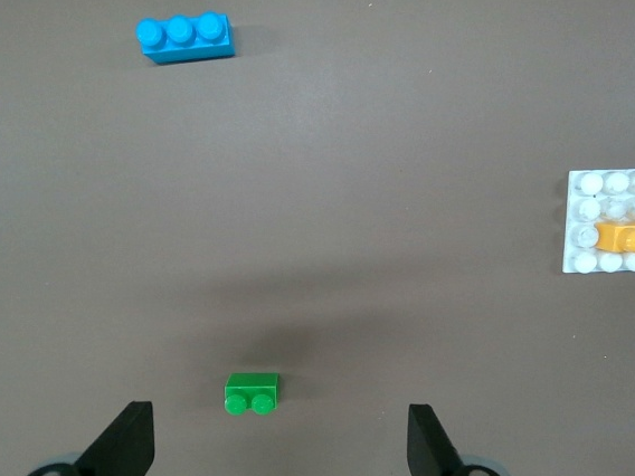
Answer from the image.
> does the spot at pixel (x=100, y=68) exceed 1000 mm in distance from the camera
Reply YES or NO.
NO
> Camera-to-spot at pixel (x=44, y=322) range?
around 540 mm
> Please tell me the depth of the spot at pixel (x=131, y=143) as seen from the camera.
around 514 mm
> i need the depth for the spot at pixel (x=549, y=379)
around 571 mm
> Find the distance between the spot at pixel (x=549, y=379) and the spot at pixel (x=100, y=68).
around 684 mm
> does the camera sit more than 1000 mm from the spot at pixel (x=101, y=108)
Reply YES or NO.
NO
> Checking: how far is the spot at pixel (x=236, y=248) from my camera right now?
around 534 mm
